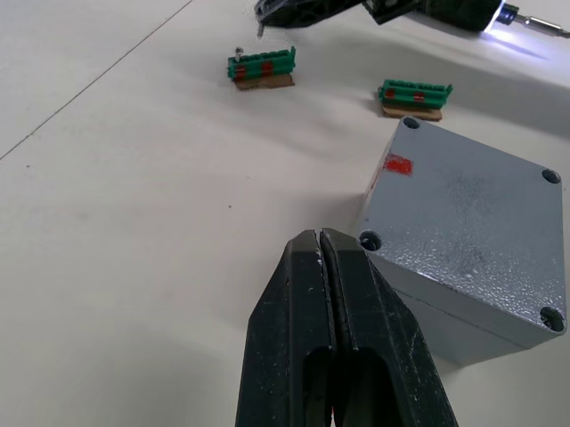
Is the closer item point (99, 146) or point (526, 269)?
point (526, 269)

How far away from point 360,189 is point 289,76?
0.10 metres

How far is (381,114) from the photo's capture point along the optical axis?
0.729 ft

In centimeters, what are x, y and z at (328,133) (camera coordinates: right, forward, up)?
(2.5, 20.5, 4.6)

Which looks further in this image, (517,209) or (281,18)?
(281,18)

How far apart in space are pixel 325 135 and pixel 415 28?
156 millimetres

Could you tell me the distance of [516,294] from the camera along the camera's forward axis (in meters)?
0.10

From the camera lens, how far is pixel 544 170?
13.4cm

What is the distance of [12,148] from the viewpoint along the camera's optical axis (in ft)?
0.58

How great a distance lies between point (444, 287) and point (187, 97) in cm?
17.8

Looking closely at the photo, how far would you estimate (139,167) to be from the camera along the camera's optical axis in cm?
17.5

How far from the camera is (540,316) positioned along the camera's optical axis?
0.10 metres

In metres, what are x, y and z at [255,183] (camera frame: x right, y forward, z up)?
(-0.015, 0.176, 0.014)

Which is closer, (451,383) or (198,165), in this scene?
(451,383)

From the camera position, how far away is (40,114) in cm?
19.1

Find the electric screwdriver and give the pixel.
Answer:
[458, 8]

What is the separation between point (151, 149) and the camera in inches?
7.21

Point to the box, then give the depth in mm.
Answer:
(445,302), 107 mm

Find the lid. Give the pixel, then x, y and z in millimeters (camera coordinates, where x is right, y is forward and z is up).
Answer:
[473,205], at (66, 120, 2)

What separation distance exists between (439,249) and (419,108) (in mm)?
146
